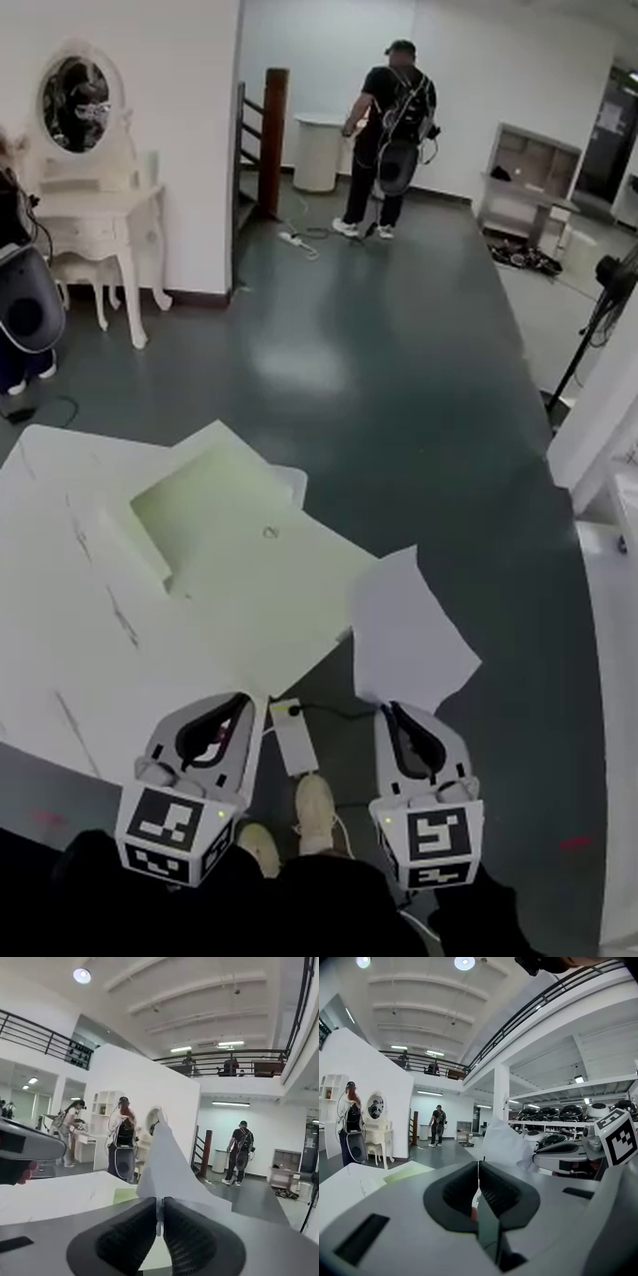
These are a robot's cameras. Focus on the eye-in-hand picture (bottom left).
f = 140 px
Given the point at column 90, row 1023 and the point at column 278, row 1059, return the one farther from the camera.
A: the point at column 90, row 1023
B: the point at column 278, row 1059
A

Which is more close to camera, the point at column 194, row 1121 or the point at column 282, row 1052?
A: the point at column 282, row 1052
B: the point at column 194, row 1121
B

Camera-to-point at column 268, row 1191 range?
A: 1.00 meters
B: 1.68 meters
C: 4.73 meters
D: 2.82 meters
D

